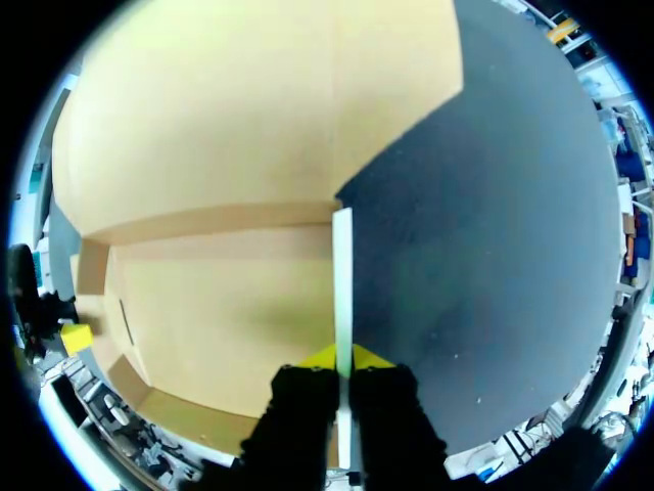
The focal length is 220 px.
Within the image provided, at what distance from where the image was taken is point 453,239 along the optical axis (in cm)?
10.4

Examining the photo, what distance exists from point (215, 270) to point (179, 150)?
8.4 cm

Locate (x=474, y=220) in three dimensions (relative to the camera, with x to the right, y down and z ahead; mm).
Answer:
(75, -24, 103)

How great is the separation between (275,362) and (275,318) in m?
0.030

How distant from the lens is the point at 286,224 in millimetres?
103

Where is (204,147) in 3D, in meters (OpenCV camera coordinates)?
(-0.081, -0.068, 0.094)

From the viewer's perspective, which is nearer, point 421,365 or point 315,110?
point 315,110

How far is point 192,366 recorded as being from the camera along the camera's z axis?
0.378ft

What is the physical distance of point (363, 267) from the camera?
106mm

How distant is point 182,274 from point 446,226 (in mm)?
157

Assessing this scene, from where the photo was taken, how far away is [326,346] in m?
0.112

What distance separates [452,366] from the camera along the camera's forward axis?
115mm

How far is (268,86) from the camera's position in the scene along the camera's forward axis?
0.089 meters

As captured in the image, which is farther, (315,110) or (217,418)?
(217,418)

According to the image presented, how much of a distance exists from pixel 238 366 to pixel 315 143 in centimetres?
13.8

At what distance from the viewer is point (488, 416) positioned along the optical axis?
12.7 cm

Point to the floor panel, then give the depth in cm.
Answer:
[226,308], 10.8 cm
